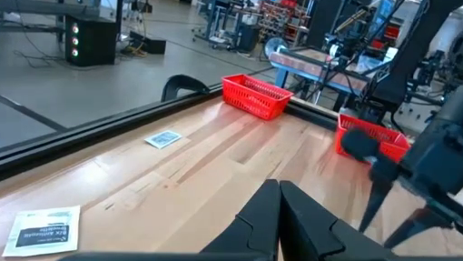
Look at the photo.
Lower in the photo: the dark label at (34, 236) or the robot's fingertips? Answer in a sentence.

In the photo, the dark label at (34, 236) appears lower than the robot's fingertips.

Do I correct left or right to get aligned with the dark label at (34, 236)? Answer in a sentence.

Aligning the TCP with the dark label at (34, 236) requires a shift to the left.

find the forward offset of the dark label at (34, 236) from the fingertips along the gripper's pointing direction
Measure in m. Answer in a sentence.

Looking down the gripper's axis, the fingertips are behind the dark label at (34, 236) by 0.119 metres.

